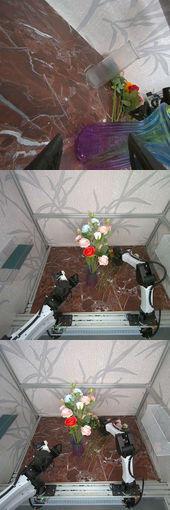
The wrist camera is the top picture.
Which direction along each gripper axis, and how far, to get the fingertips on the ribbed vase seen at x=113, y=142? Round it.
right 0.04m; down 0.09m; forward 0.06m
